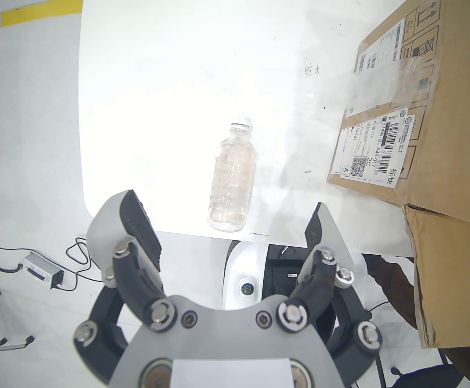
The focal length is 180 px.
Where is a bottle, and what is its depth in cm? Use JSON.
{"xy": [237, 157], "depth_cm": 26.3}
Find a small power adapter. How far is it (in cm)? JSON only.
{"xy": [43, 270], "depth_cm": 105.1}
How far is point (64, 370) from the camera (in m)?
1.33
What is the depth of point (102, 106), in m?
0.31
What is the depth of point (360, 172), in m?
0.23
